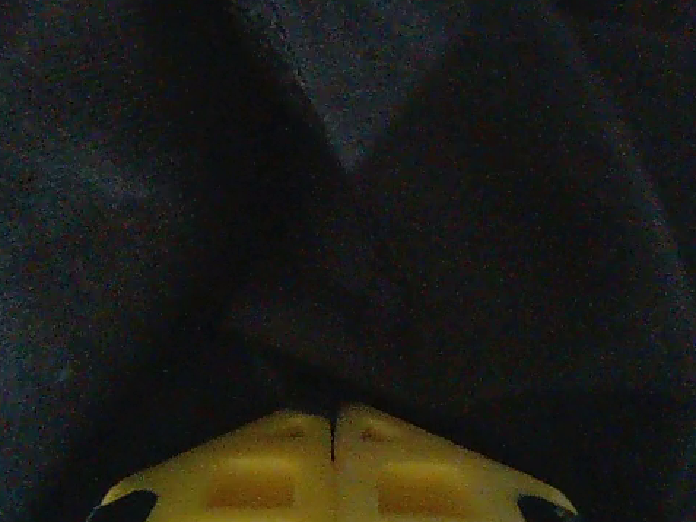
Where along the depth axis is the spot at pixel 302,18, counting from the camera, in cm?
8.6 centimetres or so.
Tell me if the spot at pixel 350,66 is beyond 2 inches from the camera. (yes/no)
yes
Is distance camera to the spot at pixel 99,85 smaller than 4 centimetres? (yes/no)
no
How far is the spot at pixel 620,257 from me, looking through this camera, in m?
I'd say 0.089 metres.
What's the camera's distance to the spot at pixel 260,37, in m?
It's about 0.086 metres away.
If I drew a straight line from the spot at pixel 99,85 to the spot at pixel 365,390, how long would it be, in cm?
They're about 6.0 centimetres apart.
